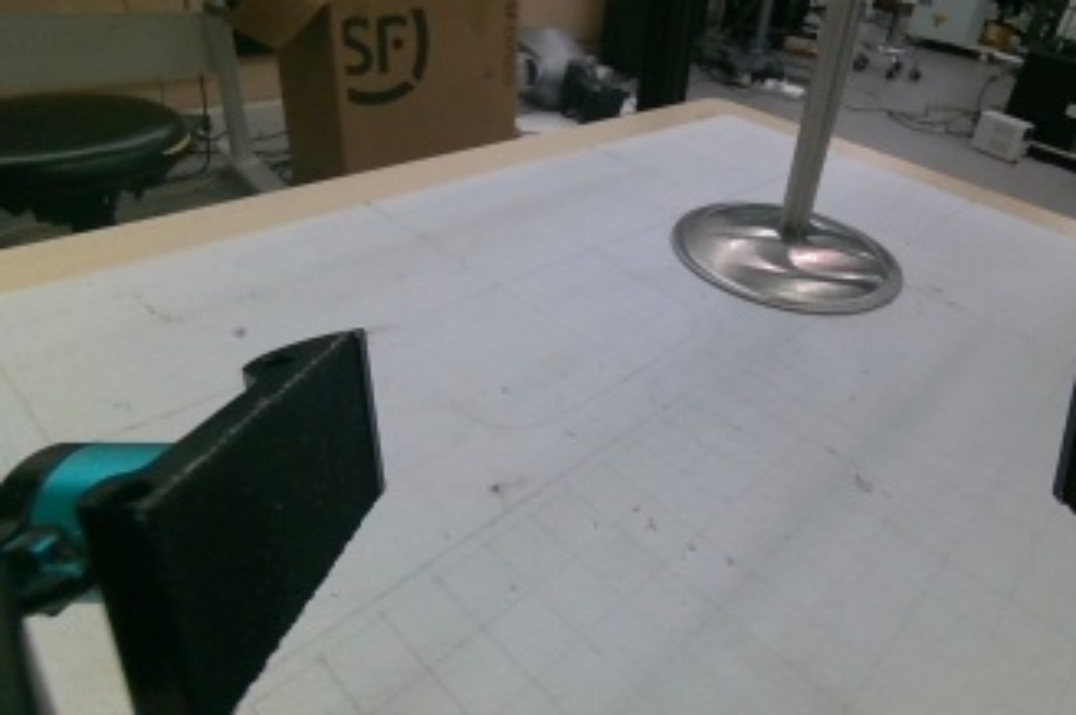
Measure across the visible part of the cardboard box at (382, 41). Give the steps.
Real span ≈ 57.2 cm
Endpoints: (279, 64), (516, 13)
Apparent span = √((516 - 279)² + (64 - 13)²) = 242 px
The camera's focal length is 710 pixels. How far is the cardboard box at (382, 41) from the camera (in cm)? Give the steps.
Distance = focal length · real span / apparent span = 710 · 57.2 / 242 = 167.8 cm
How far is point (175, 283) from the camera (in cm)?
35.5
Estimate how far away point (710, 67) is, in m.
3.652
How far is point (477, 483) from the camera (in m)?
0.267
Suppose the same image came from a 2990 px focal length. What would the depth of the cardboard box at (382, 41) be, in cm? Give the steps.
Distance = focal length · real span / apparent span = 2990 · 57.2 / 242 = 706.7 cm
